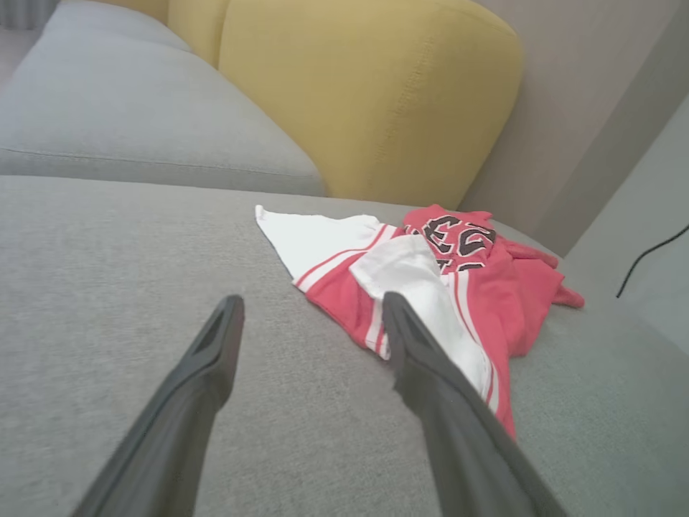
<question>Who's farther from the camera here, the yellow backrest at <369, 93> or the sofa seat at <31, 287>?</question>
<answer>The yellow backrest</answer>
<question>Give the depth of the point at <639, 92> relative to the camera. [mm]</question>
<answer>Approximately 635 millimeters</answer>
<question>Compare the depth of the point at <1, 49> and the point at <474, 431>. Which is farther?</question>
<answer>The point at <1, 49></answer>
